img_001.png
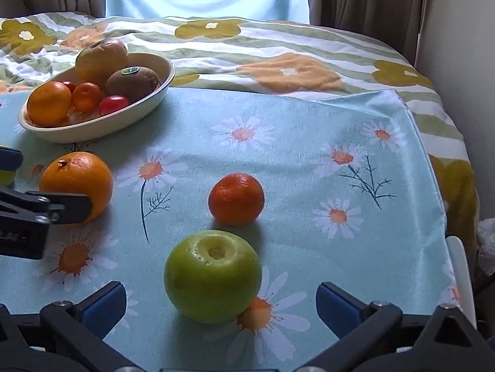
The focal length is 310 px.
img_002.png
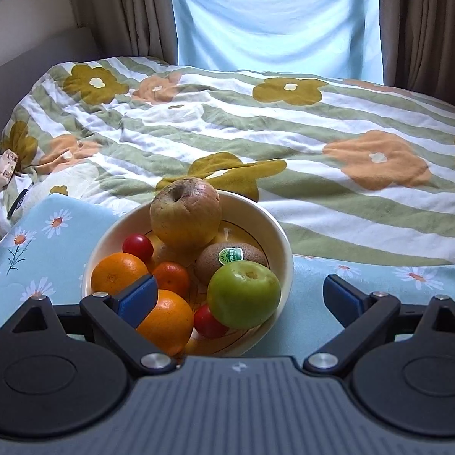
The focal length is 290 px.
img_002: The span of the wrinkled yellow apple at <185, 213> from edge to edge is 7 centimetres.
